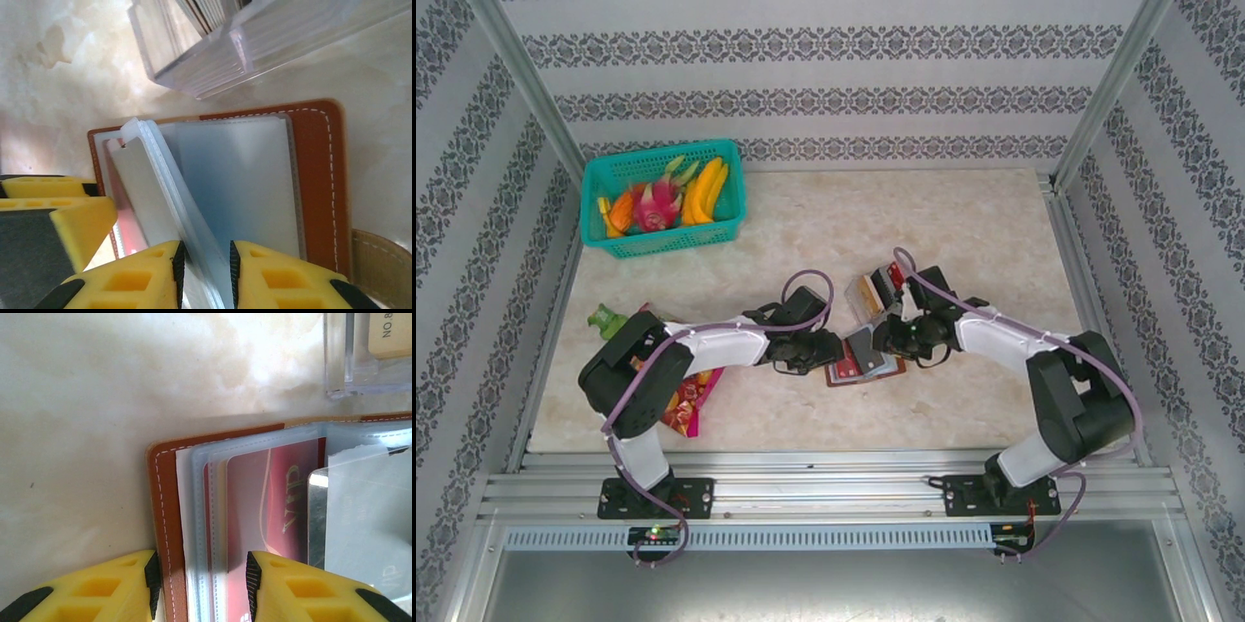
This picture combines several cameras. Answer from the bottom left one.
the red credit card located at column 270, row 506 alignment move from the gripper's centerline:
2.5 cm right and 1.7 cm up
fingertips to the red credit card located at column 270, row 506 along approach axis:
1.1 cm
